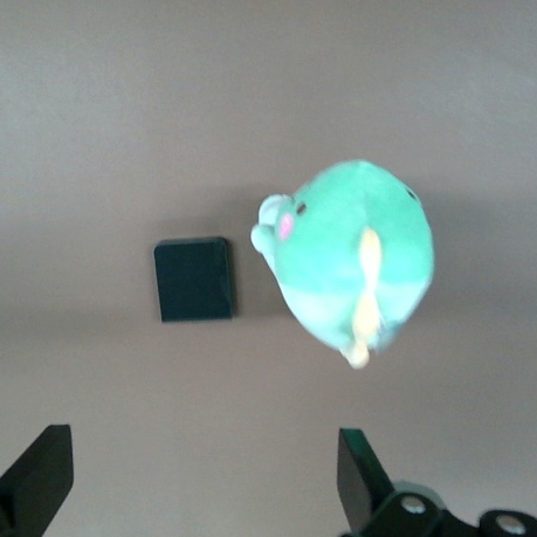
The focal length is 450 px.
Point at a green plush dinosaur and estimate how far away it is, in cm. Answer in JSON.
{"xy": [346, 248], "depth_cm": 26.6}
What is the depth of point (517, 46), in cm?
39.3
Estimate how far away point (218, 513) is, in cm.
53.5
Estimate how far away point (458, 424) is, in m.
0.491
